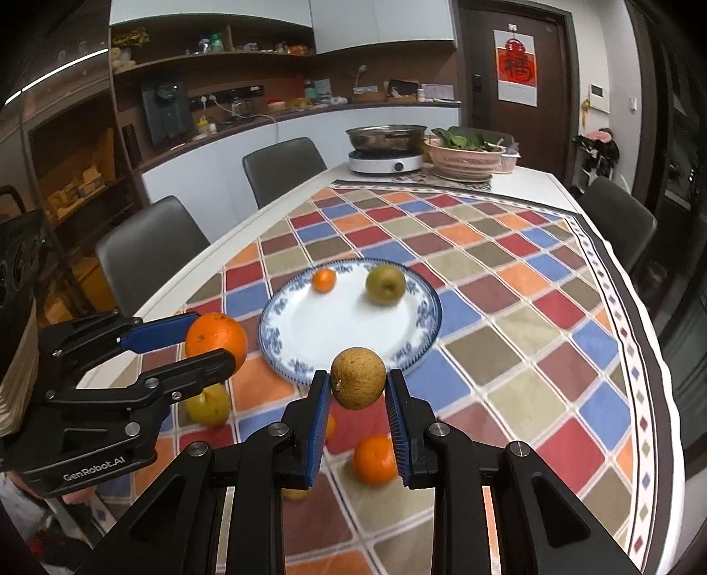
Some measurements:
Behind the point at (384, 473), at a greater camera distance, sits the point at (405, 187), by 0.507m.
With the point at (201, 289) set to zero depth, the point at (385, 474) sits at -0.252m.
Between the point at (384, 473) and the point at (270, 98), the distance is 2.241m.
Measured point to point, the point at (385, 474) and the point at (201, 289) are 0.414m apart.
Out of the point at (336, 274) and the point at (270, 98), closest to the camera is the point at (336, 274).
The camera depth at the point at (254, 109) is 1.352m.
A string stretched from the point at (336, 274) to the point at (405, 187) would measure 0.423m.
